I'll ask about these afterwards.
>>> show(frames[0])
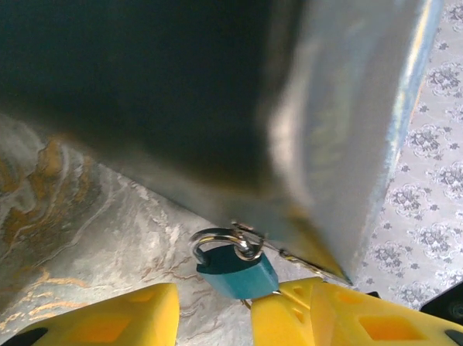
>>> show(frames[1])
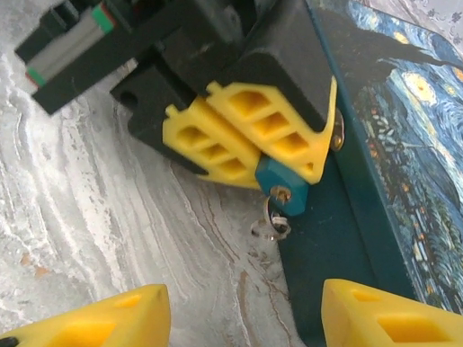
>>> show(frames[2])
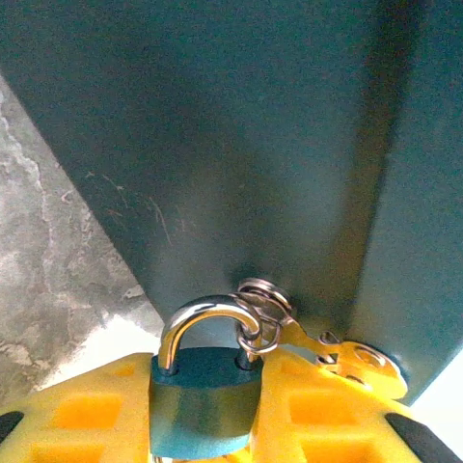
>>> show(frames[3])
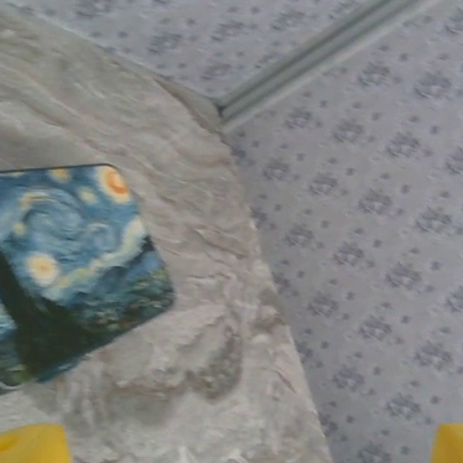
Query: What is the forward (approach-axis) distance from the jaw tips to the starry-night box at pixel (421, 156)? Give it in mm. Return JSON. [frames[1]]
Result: {"value_mm": 68}
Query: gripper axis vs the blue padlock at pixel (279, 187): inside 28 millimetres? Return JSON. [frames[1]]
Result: {"value": true}
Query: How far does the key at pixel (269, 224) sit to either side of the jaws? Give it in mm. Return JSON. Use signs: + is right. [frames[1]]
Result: {"right_mm": 10}
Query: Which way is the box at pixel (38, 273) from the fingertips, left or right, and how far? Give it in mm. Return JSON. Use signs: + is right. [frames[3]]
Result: {"right_mm": -131}
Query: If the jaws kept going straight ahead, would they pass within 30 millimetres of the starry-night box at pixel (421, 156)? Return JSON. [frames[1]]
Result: {"value": false}
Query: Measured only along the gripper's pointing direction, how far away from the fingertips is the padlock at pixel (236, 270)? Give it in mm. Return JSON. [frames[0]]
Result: {"value_mm": 18}
